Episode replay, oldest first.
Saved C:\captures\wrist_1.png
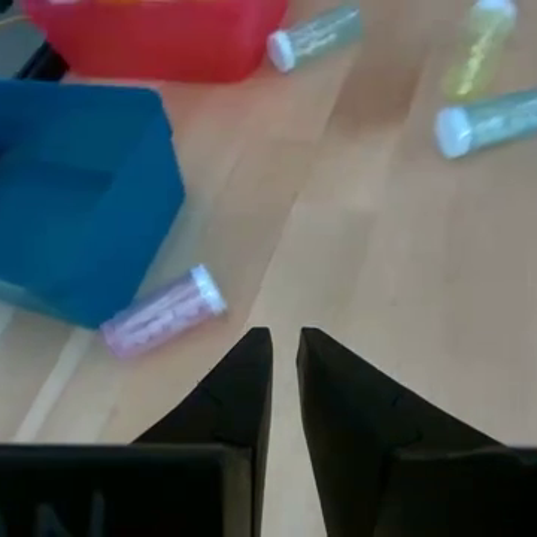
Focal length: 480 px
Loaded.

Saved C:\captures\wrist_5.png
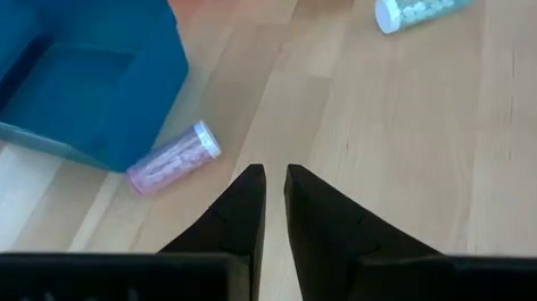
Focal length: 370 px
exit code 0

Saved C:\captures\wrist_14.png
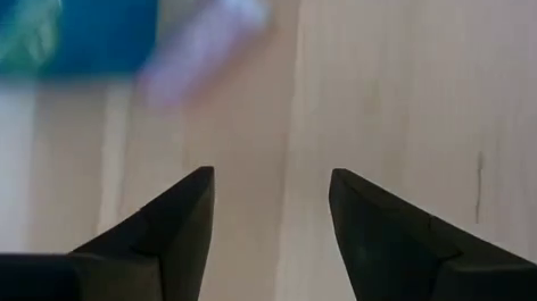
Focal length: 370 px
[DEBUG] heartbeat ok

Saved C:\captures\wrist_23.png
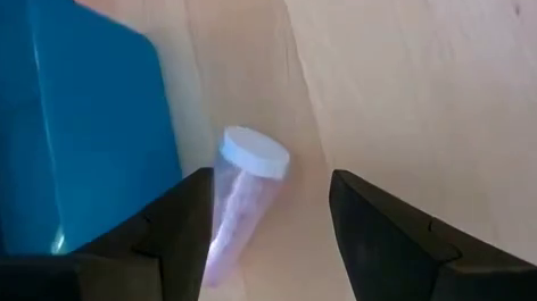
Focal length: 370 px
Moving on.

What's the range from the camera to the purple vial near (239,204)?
13.2 centimetres
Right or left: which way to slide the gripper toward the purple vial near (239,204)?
left
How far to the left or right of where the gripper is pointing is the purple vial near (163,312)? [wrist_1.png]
left: 4.8 centimetres
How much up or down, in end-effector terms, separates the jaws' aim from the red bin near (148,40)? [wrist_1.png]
up: 9.5 centimetres
